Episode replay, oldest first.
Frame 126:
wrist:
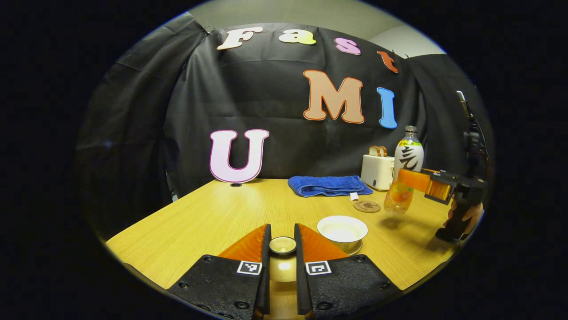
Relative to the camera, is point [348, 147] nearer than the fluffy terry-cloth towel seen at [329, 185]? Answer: No
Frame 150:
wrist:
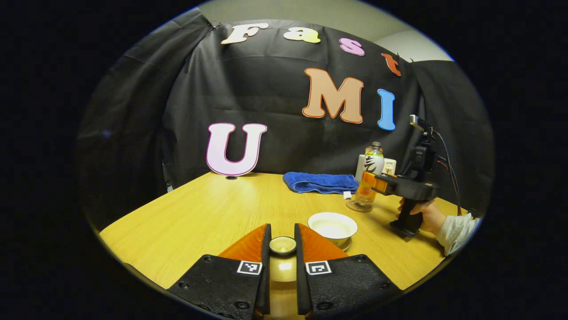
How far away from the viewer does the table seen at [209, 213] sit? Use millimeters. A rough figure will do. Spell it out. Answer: Two hundred seventy-four millimetres
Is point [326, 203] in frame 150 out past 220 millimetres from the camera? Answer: Yes
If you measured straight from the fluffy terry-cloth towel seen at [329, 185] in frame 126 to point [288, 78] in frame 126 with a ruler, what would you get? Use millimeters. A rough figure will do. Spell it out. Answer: Six hundred twelve millimetres
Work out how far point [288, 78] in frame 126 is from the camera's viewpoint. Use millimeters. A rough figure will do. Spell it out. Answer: Six hundred ten millimetres
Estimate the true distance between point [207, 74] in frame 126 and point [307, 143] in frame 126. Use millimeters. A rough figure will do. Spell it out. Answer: Seven hundred eighteen millimetres
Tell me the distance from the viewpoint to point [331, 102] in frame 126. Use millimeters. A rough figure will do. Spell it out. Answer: Six hundred thirty-four millimetres
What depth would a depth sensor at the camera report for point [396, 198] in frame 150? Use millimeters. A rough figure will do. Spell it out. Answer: Four hundred twenty-four millimetres
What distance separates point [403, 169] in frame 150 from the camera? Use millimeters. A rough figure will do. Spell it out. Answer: Seven hundred eight millimetres
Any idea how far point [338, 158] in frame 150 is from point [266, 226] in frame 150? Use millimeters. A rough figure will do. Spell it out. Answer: Six hundred seventy millimetres
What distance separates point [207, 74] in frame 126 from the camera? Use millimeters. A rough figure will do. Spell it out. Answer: Five hundred sixty-three millimetres
